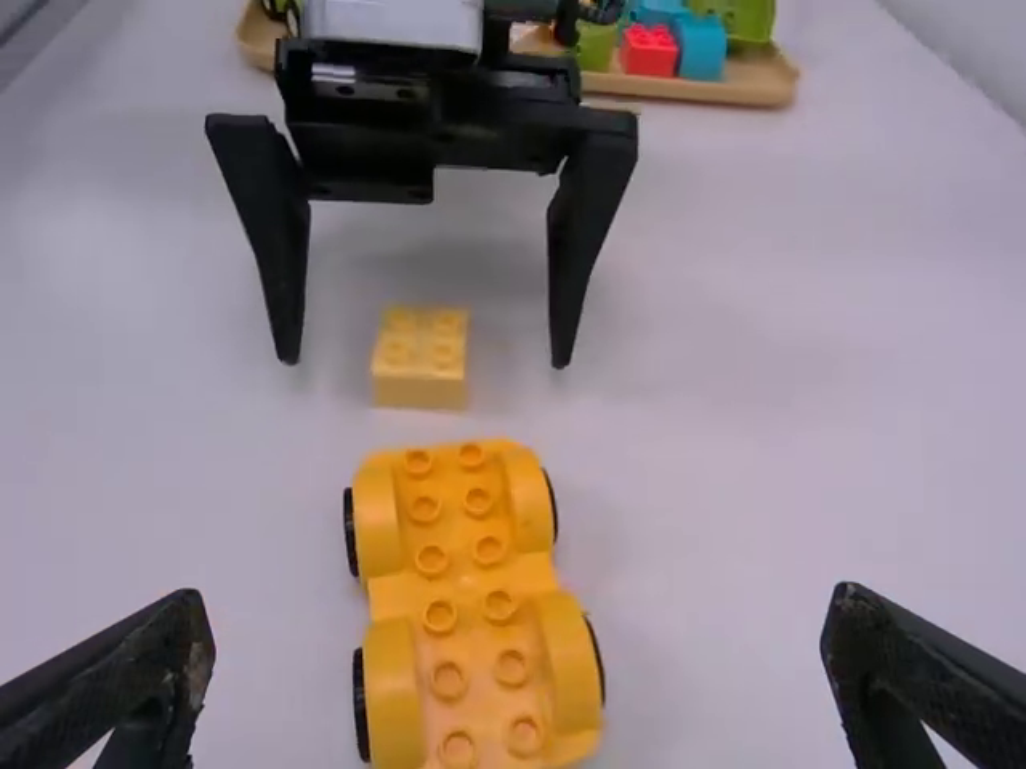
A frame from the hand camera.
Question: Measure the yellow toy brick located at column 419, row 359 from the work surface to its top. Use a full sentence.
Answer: As it sits, the yellow toy brick located at column 419, row 359 is 2.1 centimeters tall.

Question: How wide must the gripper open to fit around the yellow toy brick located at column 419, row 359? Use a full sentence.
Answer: A gripper closing on the yellow toy brick located at column 419, row 359 needs an opening of about 3.3 centimeters.

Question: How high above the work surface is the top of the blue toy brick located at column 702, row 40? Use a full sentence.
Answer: Measured up from the work surface, the highest point of the blue toy brick located at column 702, row 40 is at 3.4 centimeters.

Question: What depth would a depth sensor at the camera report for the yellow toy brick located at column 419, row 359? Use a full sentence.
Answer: The yellow toy brick located at column 419, row 359 lies at roughly 22.3 centimeters from the camera.

